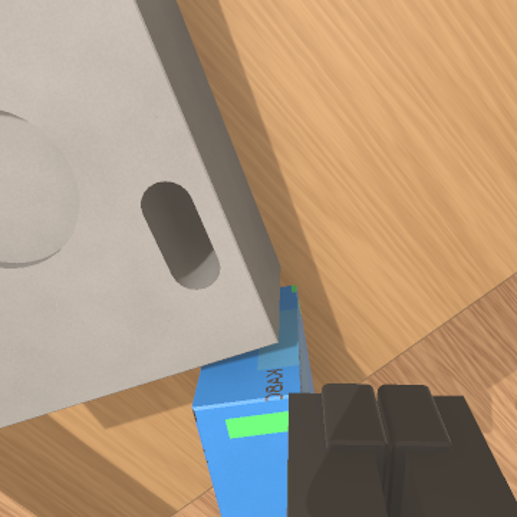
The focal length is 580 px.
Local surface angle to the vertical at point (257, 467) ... 90°
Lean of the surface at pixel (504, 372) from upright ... 90°
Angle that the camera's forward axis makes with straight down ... 23°
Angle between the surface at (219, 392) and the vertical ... 0°
